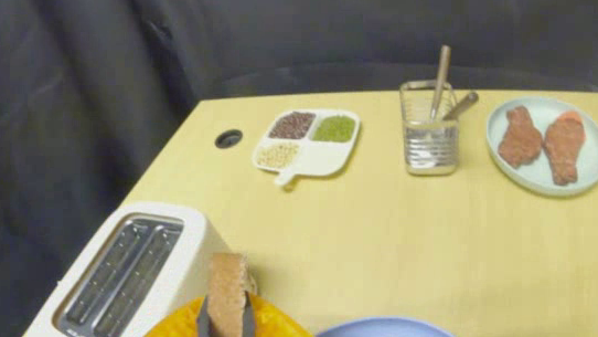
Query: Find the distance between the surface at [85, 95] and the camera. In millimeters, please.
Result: Estimated at 698 mm.
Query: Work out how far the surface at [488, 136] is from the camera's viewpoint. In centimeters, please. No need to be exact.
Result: 47 cm, roughly.
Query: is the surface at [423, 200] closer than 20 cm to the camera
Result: No
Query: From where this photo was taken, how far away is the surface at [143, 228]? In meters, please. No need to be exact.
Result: 0.29 m from the camera.
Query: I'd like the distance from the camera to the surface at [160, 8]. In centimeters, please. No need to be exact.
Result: Somewhere near 72 cm.
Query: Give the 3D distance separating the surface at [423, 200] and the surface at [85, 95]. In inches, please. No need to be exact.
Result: Estimated: 28 in.
